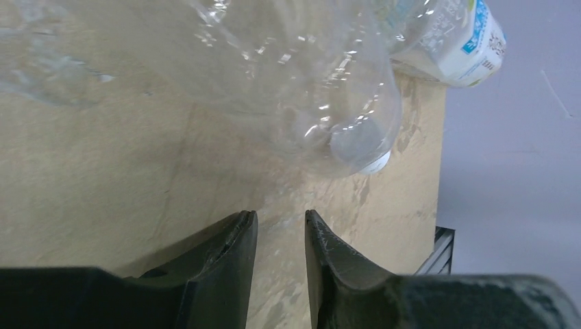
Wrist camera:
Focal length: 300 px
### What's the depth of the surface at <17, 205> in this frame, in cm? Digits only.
8.9

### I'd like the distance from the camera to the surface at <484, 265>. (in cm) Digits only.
41.7

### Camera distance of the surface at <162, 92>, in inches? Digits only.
4.5

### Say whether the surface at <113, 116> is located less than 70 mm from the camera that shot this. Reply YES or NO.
NO

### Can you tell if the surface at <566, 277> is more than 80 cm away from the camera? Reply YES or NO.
NO

